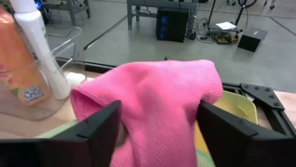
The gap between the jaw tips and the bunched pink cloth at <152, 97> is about 1.2 cm.
